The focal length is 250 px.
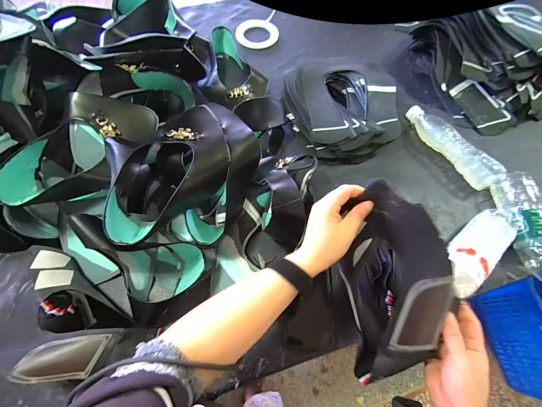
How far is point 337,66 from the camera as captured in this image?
63.1 centimetres

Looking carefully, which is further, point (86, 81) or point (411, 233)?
point (86, 81)

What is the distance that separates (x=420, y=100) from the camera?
651 mm

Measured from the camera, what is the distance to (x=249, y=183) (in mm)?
446

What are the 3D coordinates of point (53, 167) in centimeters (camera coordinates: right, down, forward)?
(-39.4, -6.5, 45.8)

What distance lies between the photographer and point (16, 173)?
0.41 meters

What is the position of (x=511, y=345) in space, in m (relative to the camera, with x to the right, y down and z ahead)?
(0.866, 0.511, 0.913)

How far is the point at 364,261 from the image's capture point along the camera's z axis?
331 millimetres

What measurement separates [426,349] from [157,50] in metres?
0.59

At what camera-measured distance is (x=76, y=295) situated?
0.39m

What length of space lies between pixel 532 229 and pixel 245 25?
855 mm

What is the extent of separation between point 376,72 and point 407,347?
1.935 feet

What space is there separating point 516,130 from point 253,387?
3.666ft

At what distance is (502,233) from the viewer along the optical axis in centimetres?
43.5

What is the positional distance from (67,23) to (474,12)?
0.90 m

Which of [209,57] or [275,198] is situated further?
[209,57]

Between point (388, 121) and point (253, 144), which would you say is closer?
point (253, 144)

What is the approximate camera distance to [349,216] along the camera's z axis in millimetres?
303

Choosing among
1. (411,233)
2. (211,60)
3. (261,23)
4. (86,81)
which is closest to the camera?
(411,233)

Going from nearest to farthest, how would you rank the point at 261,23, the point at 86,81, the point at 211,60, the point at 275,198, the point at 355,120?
1. the point at 275,198
2. the point at 86,81
3. the point at 355,120
4. the point at 211,60
5. the point at 261,23

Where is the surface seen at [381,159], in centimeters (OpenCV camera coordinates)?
(24.6, -9.9, 56.7)

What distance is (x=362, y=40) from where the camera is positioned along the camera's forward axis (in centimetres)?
79.0

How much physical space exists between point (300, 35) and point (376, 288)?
767 millimetres
